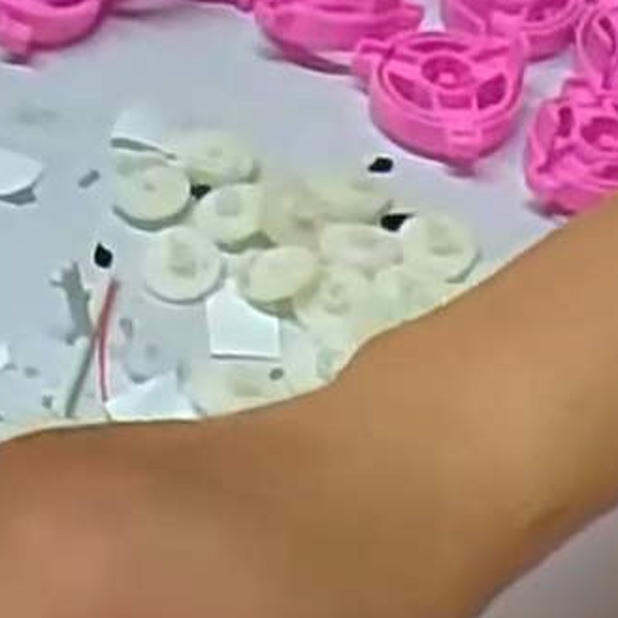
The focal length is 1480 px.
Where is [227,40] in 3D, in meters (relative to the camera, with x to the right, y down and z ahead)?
(-0.028, -0.091, 0.500)

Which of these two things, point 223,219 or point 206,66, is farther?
point 206,66

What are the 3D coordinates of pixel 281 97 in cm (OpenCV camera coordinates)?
(-0.9, -7.0, 48.8)

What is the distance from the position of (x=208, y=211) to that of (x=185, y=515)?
20.9cm

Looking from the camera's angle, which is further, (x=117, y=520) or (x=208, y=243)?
(x=208, y=243)

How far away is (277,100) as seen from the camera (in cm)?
48.7

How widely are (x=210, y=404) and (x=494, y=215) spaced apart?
122 mm

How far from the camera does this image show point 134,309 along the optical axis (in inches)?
16.09

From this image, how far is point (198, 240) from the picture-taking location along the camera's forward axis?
1.398ft

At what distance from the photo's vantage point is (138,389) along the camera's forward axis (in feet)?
1.28

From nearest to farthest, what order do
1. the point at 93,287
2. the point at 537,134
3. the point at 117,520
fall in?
the point at 117,520
the point at 93,287
the point at 537,134

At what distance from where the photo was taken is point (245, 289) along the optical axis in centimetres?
41.6

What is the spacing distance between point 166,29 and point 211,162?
0.07 m

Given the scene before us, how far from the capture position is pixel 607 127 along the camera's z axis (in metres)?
0.47

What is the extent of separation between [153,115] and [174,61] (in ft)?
0.11

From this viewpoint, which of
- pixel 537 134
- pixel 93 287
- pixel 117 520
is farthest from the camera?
pixel 537 134

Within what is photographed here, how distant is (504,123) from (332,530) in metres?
0.25

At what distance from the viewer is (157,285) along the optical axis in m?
0.41

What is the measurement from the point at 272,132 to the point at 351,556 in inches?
9.81

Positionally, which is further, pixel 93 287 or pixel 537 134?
pixel 537 134

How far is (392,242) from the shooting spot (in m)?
0.44

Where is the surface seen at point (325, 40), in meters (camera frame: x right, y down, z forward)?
(0.005, -0.088, 0.487)

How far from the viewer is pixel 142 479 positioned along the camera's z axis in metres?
0.24
